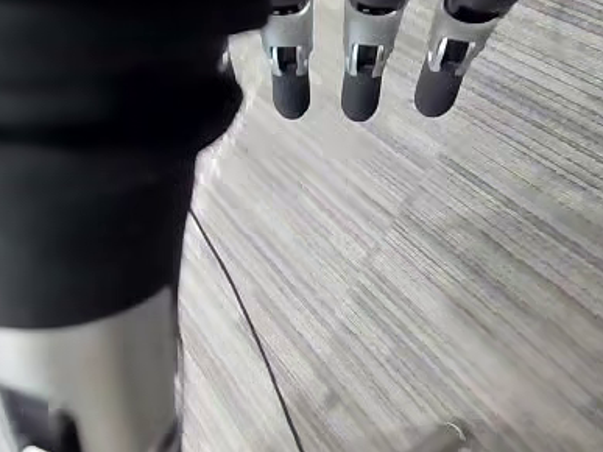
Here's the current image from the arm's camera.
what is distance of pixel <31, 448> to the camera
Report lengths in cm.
7.9

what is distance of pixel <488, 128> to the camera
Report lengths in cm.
58.4

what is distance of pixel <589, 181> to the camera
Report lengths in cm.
52.3

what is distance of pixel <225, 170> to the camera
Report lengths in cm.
84.1

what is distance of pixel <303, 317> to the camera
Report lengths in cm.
72.7

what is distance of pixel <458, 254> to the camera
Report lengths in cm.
59.8

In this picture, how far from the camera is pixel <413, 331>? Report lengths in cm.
62.5

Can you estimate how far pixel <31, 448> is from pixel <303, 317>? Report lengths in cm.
65.8

